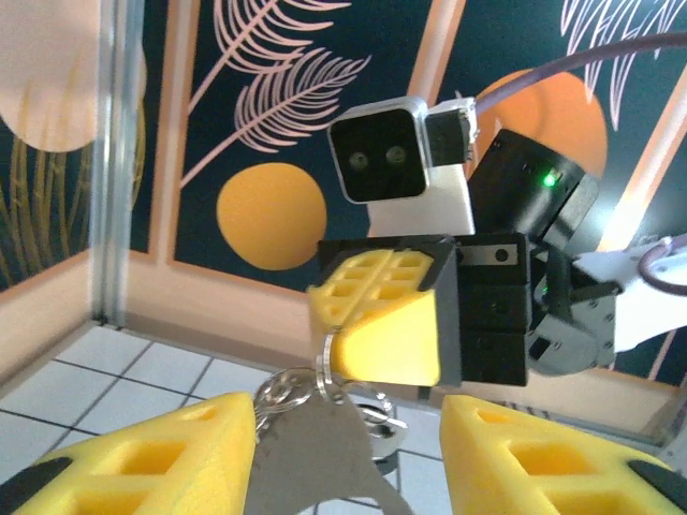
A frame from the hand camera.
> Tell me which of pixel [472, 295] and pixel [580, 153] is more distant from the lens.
Pixel [580, 153].
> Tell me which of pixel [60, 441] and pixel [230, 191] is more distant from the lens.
Pixel [230, 191].
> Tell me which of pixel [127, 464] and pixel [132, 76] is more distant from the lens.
Pixel [132, 76].
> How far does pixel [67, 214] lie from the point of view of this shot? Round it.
60 cm.
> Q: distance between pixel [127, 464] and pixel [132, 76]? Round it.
67 cm.
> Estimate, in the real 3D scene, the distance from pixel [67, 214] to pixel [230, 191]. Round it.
23 cm.
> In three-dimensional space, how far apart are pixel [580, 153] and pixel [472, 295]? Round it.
54 cm.
